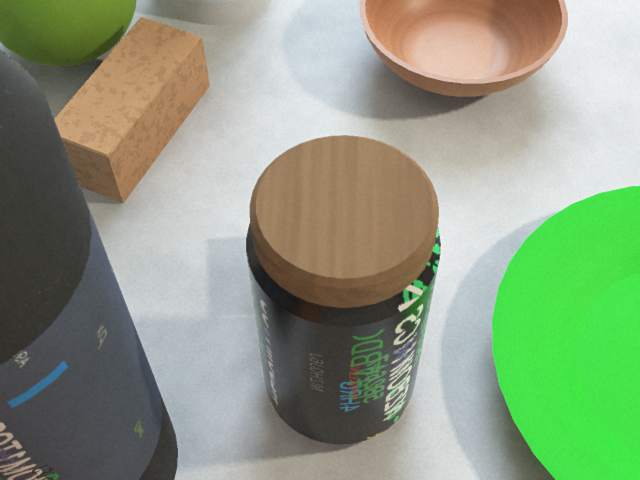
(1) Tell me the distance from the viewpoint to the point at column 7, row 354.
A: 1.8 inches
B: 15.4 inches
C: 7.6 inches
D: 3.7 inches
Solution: C: 7.6 inches
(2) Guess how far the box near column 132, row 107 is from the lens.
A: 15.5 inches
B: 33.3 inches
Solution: A: 15.5 inches
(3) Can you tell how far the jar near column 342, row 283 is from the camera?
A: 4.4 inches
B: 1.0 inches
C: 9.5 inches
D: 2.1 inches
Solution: C: 9.5 inches
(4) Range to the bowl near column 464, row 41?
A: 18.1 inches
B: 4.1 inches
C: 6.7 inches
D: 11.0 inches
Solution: A: 18.1 inches
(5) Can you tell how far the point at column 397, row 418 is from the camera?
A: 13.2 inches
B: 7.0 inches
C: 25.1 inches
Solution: A: 13.2 inches
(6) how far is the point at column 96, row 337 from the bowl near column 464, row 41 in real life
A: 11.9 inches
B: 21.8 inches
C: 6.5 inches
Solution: A: 11.9 inches
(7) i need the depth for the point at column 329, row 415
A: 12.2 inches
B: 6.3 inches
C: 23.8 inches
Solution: A: 12.2 inches
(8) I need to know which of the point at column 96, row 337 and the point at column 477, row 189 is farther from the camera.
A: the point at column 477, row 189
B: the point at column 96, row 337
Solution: A: the point at column 477, row 189
